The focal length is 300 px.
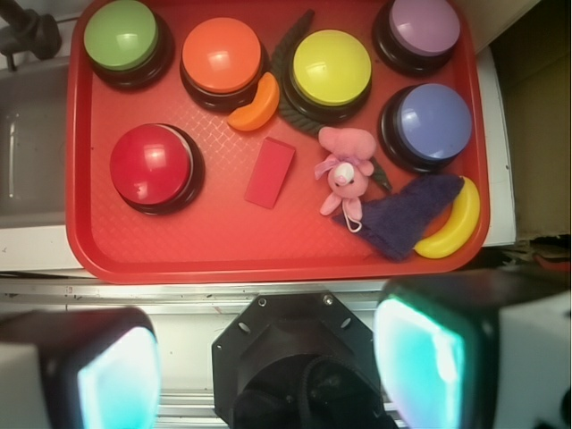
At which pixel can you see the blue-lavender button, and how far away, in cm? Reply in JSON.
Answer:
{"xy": [433, 121], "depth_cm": 26.0}

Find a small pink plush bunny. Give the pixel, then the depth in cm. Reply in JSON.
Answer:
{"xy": [348, 171], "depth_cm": 25.0}

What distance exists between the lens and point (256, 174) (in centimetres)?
27.6

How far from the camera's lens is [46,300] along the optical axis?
11.23 inches

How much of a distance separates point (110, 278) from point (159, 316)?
5.9 cm

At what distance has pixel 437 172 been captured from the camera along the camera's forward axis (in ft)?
0.942

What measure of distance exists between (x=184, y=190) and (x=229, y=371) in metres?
0.166

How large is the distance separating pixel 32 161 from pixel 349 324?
1.176ft

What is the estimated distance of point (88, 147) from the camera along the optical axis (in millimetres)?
287

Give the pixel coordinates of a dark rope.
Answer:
(280, 53)

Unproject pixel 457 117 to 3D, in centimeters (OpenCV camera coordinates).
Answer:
(17.1, -9.4, 26.2)

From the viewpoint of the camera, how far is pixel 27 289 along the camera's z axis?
28.5cm

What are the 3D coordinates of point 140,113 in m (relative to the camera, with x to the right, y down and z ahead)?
(-0.131, -0.105, 0.288)

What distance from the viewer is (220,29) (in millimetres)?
255

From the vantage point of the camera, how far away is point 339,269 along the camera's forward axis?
277 mm

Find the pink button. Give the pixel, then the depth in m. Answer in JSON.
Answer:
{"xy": [424, 27], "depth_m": 0.262}

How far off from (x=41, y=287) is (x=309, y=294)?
27.1cm

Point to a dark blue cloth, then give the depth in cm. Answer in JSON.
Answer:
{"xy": [407, 215], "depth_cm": 27.2}

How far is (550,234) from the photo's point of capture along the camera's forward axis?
0.898 ft
